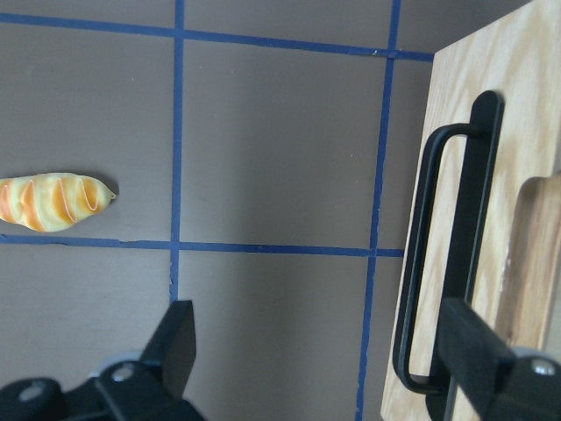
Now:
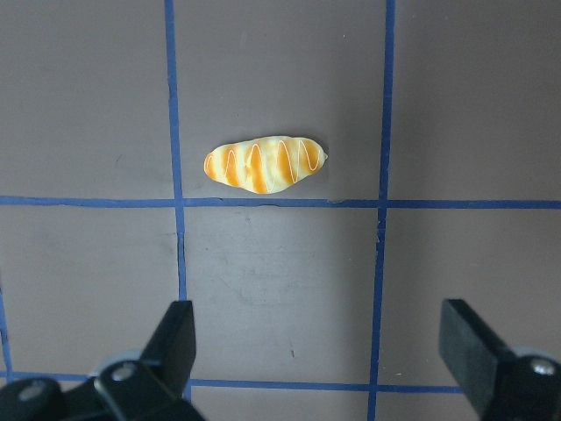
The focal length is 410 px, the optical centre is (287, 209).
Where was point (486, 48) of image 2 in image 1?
[270, 102]
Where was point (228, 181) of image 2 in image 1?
[3, 217]
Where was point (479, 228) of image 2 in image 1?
[270, 272]
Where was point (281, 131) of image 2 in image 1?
[69, 167]
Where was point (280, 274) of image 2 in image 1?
[68, 315]
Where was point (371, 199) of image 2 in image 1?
[163, 240]
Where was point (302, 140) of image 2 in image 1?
[83, 179]
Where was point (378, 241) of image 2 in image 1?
[170, 283]
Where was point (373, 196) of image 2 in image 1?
[165, 237]
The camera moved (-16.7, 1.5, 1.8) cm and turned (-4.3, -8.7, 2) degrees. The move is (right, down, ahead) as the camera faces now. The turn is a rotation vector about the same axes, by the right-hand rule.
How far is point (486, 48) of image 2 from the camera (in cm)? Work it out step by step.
In image 1: (270, 102)
Lens distortion: small
With the camera's turn undone = (270, 102) rotated by (4.3, 8.7, -2) degrees = (328, 67)
Parallax in x = 328 − 486 = -158 px
Pixels from centre = 328 − 287 = 41 px
Depth = (focal length × move right − pixels from centre × move ahead) ÷ parallax = (410 × (-16.7) − 41 × 1.8) ÷ (-158) = (-6847 − 73.8) ÷ (-158) = -6920.8 ÷ (-158) = 43.8 cm
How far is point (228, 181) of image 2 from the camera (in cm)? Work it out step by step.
In image 1: (3, 217)
Lens distortion: small
With the camera's turn undone = (3, 217) rotated by (4.3, 8.7, -2) degrees = (87, 195)
Parallax in x = 87 − 228 = -141 px
Pixels from centre = 87 − 287 = -200 px
Depth = (focal length × move right − pixels from centre × move ahead) ÷ parallax = (410 × (-16.7) − (-200) × 1.8) ÷ (-141) = (-6847 − (-360)) ÷ (-141) = -6487 ÷ (-141) = 46.0 cm
